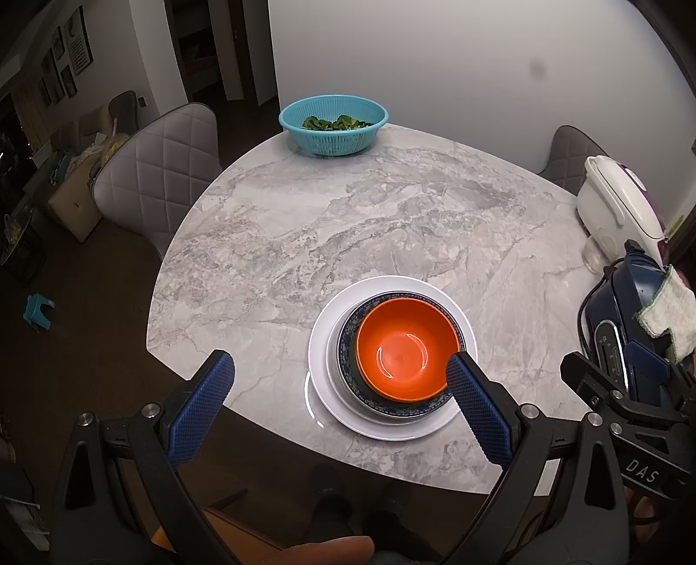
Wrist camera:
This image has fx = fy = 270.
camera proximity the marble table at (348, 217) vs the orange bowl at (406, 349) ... The orange bowl
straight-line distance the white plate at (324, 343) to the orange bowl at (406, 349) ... 10.1 centimetres
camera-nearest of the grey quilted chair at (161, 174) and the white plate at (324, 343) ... The white plate
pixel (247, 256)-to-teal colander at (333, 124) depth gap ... 20.0 centimetres
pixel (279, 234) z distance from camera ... 45.1 centimetres
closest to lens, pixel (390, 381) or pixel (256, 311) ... Pixel (390, 381)
